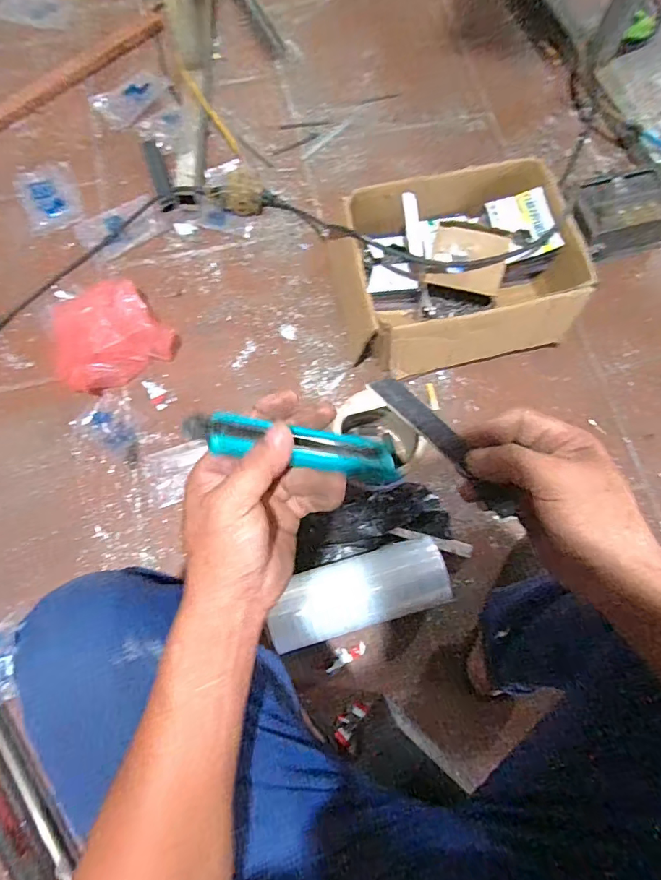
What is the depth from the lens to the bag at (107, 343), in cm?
78.7
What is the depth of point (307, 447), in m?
0.319
